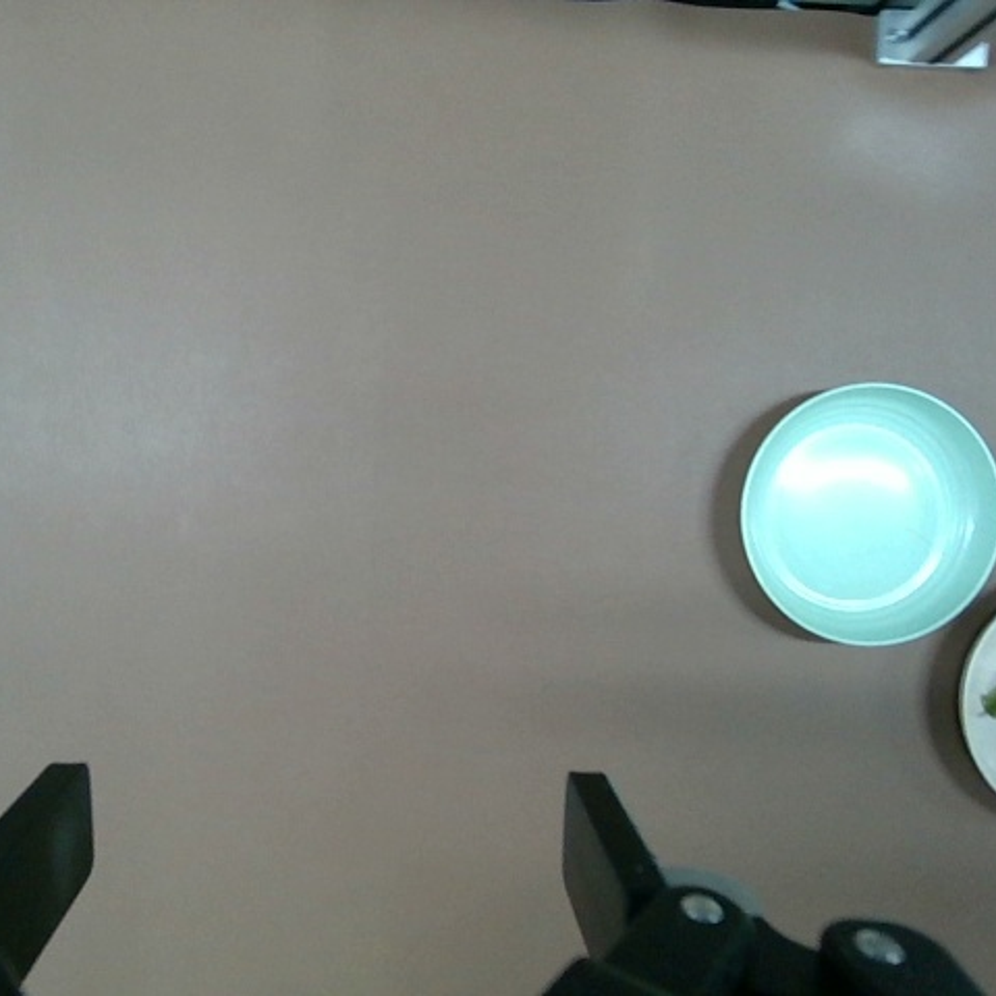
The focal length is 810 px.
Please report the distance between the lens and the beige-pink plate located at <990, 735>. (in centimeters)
62.1 cm
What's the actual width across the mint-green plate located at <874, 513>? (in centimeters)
20.0 cm
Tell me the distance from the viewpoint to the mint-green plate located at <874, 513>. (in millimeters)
621 mm
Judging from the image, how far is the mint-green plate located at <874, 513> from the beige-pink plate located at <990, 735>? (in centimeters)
19.6 cm
